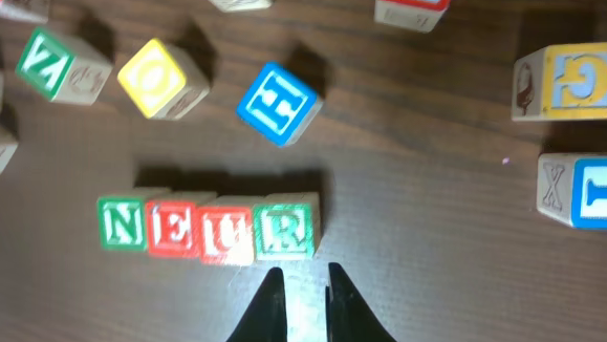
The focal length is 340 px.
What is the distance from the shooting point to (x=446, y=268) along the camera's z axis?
0.189 m

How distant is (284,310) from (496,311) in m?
0.156

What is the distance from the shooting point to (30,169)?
229mm

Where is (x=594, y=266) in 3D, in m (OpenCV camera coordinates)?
(0.149, 0.049, 0.176)

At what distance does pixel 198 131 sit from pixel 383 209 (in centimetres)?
11.8

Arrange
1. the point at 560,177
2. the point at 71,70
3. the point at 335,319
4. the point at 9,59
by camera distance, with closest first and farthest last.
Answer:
the point at 335,319 < the point at 560,177 < the point at 71,70 < the point at 9,59

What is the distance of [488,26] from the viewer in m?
0.172

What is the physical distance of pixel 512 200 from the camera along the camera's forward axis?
17.9 cm

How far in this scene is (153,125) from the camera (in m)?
0.209

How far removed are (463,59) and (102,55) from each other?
0.212 m

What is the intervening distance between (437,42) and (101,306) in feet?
0.887

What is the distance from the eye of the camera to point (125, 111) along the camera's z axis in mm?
211

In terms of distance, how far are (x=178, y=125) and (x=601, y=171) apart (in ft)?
0.697

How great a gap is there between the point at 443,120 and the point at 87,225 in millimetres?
234

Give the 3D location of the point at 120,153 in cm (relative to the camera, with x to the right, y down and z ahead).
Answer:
(-11.8, -1.1, 21.5)

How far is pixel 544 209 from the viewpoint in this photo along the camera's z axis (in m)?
0.169

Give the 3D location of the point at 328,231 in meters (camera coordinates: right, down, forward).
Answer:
(0.014, 0.035, 0.198)

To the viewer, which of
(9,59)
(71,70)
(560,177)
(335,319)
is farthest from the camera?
(9,59)

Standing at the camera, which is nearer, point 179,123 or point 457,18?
point 457,18

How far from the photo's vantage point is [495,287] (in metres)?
0.185

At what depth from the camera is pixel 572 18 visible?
16.5 cm

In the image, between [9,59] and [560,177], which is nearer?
[560,177]
